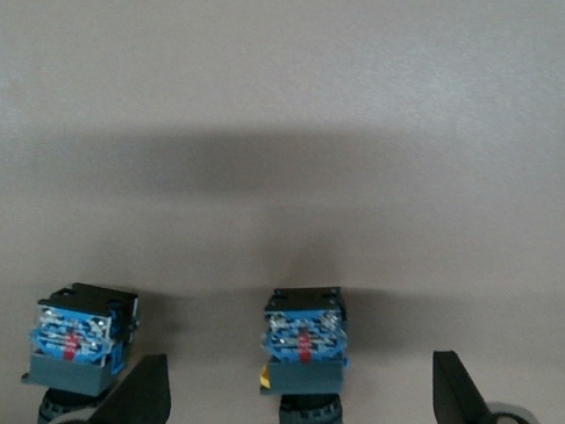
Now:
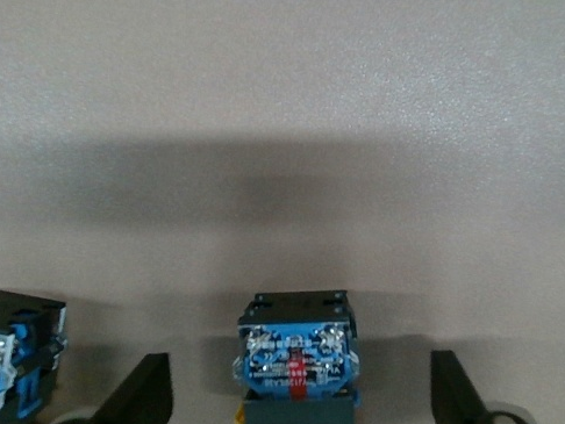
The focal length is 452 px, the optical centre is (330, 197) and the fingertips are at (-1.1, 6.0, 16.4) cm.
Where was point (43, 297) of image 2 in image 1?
[123, 290]
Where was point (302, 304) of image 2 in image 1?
[308, 297]
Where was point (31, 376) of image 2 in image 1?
[119, 347]
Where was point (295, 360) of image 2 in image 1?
[303, 336]
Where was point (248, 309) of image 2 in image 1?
[270, 301]
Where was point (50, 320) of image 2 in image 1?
[129, 307]
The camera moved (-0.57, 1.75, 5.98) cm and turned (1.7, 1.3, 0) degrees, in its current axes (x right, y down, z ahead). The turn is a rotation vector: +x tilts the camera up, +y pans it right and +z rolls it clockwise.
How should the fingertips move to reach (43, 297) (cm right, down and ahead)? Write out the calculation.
Match in image 1: (123, 290)
Lens distortion: small
Corrected for the turn = (123, 290) rotated by (-1.7, -1.3, 0) degrees = (109, 305)
Shift in x = 109 - 43 = 66 px
Pixels from centre = 109 - 330 = -221 px
Depth = (focal length · move right - pixels from centre · move ahead) / shift = (452 · (-0.57) - (-221) · 5.98) / 66 = (-257.64 - (-1321.58)) / 66 = 1063.94 / 66 = 16.1 cm
Right of the camera ≈ -10.4 cm
Down from the camera ≈ 3.7 cm
From the fingertips = (right, down, depth) - fingertips = (-10.4, 3.7, 16.1) - (-1.1, 6.0, 16.4) = (-9.3, -2.3, -0.3) cm
If I closed now, would that point be between the fingertips? no
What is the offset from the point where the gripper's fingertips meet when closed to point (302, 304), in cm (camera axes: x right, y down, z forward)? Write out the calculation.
Match in image 1: (308, 297)
Lens distortion: small
Corrected for the turn = (308, 297) rotated by (-1.7, -1.3, 0) degrees = (298, 311)
Shift in y = 311 - 304 = 7 px, too small to triangulate
Depth by eye ≈ 14.9 cm
Right of the camera = (x - centre x) · depth / focal length = (302 - 330) · 14.9 / 452 = -0.9 cm
Down from the camera = (y - centre y) · depth / focal length = (304 - 197) · 14.9 / 452 = 3.5 cm
From the fingertips = (right, down, depth) - fingertips = (-0.9, 3.5, 14.9) - (-1.1, 6.0, 16.4) = (0.2, -2.5, -1.5) cm
If I closed now, would that point be between the fingertips? no
